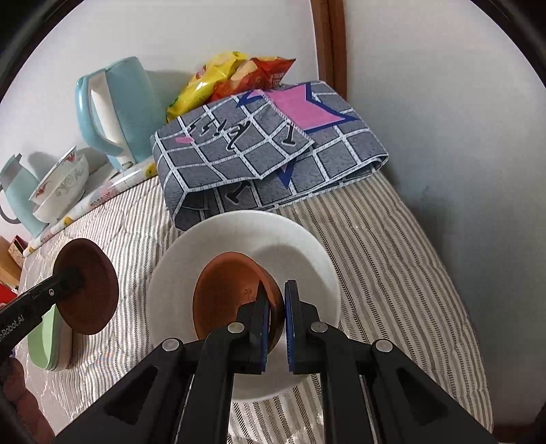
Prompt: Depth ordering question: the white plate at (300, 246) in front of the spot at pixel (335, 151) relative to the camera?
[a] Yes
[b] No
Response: a

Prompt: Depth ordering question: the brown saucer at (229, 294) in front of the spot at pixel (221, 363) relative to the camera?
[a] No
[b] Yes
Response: a

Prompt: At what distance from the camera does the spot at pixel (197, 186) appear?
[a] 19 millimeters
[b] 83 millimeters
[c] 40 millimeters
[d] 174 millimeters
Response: d

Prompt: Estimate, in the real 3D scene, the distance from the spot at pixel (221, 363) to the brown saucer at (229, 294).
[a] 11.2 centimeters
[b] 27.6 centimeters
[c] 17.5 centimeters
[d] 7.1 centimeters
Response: d

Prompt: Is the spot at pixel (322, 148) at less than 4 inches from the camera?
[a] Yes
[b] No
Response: b

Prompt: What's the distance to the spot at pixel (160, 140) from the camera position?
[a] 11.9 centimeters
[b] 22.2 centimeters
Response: b

